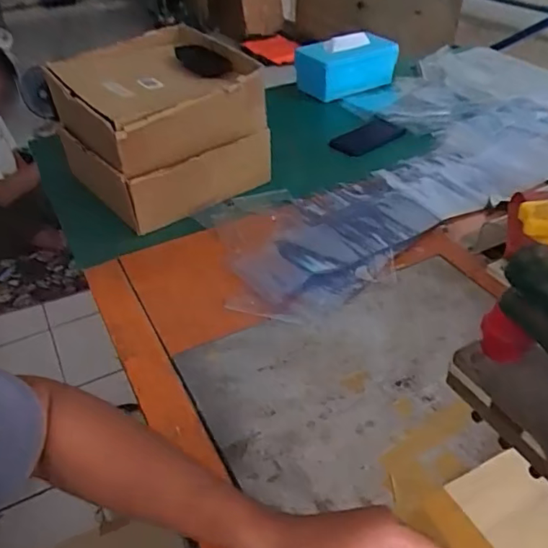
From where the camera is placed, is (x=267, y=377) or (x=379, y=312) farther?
(x=379, y=312)

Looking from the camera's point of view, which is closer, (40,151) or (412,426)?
(412,426)

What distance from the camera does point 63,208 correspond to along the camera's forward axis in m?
0.93

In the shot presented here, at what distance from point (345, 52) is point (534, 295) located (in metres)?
1.11

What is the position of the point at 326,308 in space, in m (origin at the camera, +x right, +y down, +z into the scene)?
(0.067, 0.044, 0.689)

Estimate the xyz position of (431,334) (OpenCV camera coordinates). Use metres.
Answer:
(0.188, 0.072, 0.647)

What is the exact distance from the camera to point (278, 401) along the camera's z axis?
575mm

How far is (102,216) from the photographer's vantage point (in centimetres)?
89.0

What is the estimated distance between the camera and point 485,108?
111.2 centimetres

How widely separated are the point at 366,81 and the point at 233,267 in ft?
2.73

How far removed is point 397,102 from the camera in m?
1.24

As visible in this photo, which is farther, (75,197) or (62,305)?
(62,305)

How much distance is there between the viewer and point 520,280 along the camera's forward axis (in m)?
0.37

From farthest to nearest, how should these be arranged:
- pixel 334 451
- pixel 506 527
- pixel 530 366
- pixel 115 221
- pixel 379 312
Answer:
pixel 115 221
pixel 379 312
pixel 334 451
pixel 506 527
pixel 530 366

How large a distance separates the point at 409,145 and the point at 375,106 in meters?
0.22

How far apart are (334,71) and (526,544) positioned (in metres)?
1.14

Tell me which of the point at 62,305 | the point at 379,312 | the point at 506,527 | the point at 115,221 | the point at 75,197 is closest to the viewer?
the point at 506,527

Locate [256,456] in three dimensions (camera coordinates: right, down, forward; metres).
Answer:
(-0.017, 0.176, 0.525)

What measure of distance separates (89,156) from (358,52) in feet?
2.45

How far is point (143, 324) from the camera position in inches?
26.65

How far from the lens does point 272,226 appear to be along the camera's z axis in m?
0.85

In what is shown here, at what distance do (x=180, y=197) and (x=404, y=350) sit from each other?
439 mm

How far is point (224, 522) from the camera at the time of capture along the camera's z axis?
41.1cm
